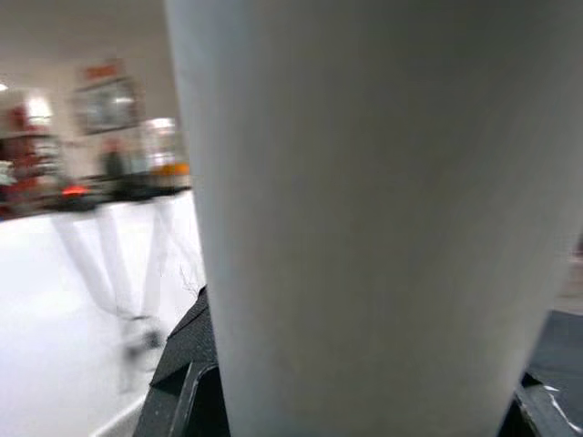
What distance is the point at <407, 86> from the camera at?
[A] 2.0 centimeters
[B] 3.6 centimeters
B
distance camera the point at <569, 197>
[A] 7.1 centimeters
[B] 4.4 centimeters
[C] 11.5 centimeters
B
What's the depth to the point at <335, 38>?
[A] 3.6 centimeters
[B] 5.5 centimeters
[C] 8.4 centimeters
[D] 12.9 centimeters
A
What's the camera's distance to the point at <240, 310>?
[A] 3.1 centimeters
[B] 5.3 centimeters
B
Distance of the point at <413, 353> from the lens?
[A] 0.7 centimeters
[B] 1.3 centimeters
[C] 2.5 centimeters
[D] 4.8 centimeters
D
What's the depth to the point at <316, 203>?
[A] 0.8 centimeters
[B] 2.4 centimeters
[C] 4.2 centimeters
[D] 1.3 centimeters
C
What's the depth of the point at <301, 327> in this frame?
[A] 28.9 centimeters
[B] 16.0 centimeters
[C] 8.9 centimeters
[D] 4.9 centimeters
D
